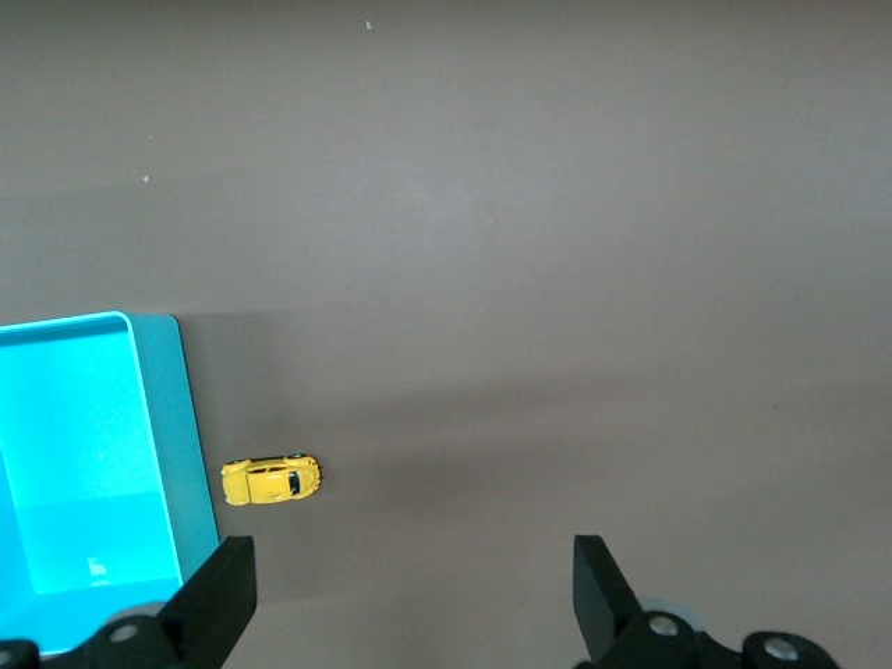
[INFO] the yellow beetle car seen at 293,477 left-right offset from the gripper axis: 0.16 meters to the left
[INFO] approach-axis distance from the gripper tips to the yellow beetle car seen at 293,477: 0.40 meters
